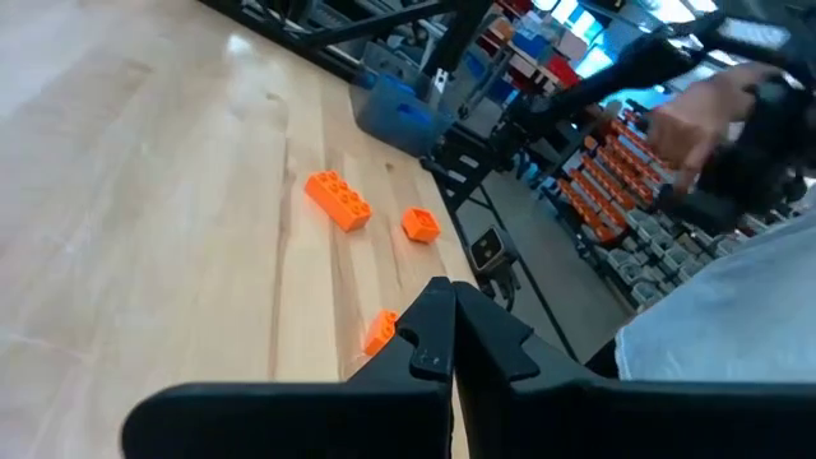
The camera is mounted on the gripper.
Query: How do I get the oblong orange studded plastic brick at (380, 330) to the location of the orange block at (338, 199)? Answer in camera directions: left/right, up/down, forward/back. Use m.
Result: left: 0.048, up: 0.106 and forward: 0.095
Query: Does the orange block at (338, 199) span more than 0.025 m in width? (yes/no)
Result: yes
